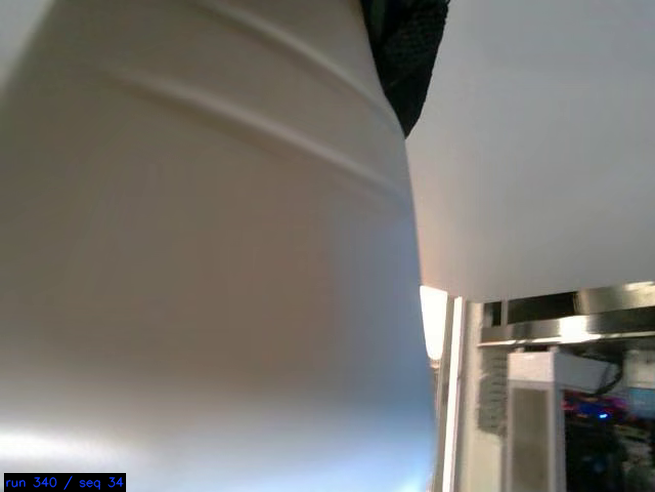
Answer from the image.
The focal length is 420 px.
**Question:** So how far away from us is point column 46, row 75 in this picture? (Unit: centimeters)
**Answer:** ~6.7cm.

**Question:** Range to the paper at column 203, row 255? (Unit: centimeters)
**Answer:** ~6.2cm.

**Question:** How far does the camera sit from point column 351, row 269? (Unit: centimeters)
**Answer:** ~8.8cm.

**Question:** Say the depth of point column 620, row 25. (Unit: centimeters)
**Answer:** ~17.9cm.

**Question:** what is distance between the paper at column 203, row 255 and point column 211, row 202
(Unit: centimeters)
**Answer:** ~1.1cm.

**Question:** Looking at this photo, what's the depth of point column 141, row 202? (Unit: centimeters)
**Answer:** ~6.8cm.

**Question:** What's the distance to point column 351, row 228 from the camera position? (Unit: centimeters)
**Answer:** ~6.7cm.

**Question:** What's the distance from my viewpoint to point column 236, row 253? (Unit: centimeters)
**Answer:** ~6.2cm.

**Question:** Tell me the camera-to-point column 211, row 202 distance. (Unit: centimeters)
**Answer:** ~6.8cm.

